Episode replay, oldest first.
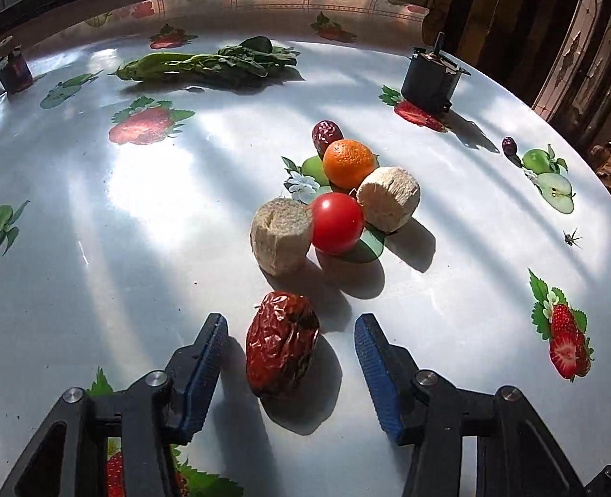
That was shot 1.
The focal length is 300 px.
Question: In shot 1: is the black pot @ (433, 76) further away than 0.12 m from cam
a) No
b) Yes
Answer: b

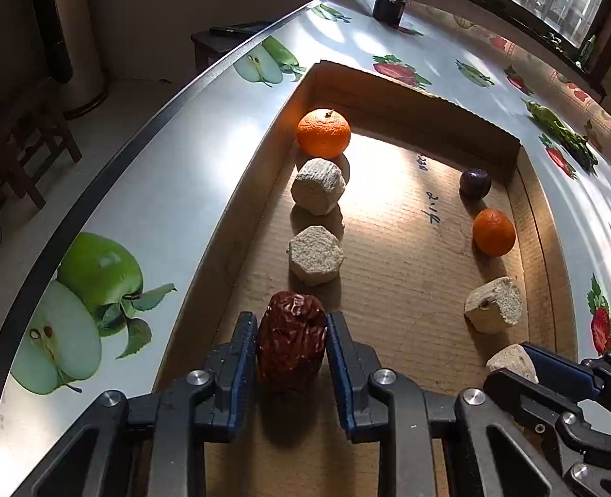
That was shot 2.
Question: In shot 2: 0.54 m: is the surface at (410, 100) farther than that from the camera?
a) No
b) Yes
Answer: a

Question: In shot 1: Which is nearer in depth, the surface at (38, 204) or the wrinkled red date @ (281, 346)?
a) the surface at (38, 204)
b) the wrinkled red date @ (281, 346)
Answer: b

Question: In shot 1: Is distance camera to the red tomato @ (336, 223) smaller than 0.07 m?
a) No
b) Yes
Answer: a

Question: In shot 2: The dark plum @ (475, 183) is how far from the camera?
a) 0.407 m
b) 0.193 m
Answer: b

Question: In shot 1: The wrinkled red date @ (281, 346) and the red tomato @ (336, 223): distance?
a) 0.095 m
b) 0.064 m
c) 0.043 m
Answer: b

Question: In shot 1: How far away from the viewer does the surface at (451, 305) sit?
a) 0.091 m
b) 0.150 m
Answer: b

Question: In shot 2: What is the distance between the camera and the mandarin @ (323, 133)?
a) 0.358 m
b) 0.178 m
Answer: b

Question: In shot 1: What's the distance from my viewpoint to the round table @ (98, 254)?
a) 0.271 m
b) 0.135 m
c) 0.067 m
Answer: b

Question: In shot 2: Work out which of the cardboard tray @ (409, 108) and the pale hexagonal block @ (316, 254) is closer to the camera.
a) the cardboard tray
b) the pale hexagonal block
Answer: b

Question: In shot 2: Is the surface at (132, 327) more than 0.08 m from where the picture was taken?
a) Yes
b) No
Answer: a

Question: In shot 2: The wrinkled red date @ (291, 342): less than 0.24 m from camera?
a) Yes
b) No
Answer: a

